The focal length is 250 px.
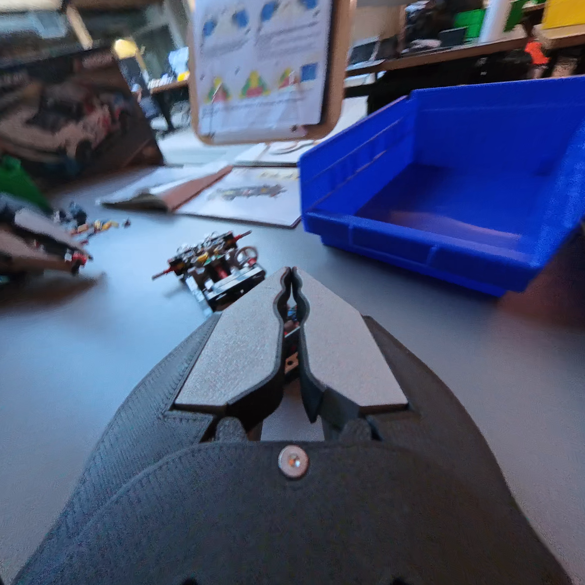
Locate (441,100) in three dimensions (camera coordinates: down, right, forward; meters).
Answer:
(-0.276, 0.214, 0.353)

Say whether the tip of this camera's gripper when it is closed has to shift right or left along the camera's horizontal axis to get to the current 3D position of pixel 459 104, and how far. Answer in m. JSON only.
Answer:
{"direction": "right", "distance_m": 0.233}

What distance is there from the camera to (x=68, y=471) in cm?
17.2

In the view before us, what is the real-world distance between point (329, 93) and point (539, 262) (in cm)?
43.0

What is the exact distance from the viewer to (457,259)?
193mm

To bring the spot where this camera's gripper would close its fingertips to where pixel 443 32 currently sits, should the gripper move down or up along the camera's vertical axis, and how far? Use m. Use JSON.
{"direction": "up", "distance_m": 1.268}

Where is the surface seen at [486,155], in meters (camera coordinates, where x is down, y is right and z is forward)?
(-0.198, 0.281, 0.356)

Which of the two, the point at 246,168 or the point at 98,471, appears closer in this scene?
the point at 98,471

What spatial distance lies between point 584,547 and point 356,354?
5.78 inches

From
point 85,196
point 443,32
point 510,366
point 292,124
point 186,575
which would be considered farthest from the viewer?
point 443,32

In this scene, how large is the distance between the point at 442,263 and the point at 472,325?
5.4 cm

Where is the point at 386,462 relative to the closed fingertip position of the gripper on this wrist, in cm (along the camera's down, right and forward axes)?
(4.9, 2.0, -10.3)

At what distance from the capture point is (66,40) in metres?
4.932

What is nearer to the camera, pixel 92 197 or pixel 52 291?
pixel 52 291

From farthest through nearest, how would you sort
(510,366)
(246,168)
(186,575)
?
(246,168), (510,366), (186,575)

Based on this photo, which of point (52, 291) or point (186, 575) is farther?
point (52, 291)

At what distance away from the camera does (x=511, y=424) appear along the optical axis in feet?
0.479

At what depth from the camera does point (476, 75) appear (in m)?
1.332

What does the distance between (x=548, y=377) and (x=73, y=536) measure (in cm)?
23.7

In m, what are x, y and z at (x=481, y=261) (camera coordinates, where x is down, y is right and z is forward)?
(-0.023, 0.140, 0.182)

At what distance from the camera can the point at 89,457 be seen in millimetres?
173

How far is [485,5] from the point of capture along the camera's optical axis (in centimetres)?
155.3

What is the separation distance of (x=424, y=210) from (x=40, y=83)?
3.120 feet

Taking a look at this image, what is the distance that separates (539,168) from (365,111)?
1.891 m

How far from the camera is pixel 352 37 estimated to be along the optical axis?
1.302 m

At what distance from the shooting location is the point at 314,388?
0.071 meters

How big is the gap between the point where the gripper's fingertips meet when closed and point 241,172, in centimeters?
47.1
